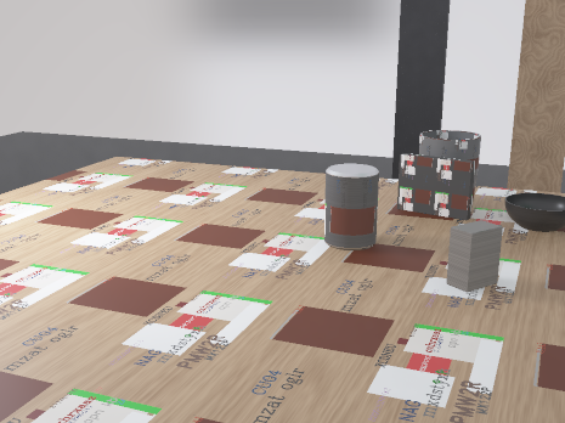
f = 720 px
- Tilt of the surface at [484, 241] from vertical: 0°
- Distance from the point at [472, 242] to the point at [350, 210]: 197 mm
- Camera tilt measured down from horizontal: 16°
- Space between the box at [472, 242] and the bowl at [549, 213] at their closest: 212 mm
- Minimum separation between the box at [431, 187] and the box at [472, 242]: 254 mm
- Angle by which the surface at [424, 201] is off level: 90°
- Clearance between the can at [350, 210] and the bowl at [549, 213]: 220 mm
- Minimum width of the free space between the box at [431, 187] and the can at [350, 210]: 171 mm
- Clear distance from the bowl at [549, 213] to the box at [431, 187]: 50 mm
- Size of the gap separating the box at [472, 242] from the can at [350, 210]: 154 mm
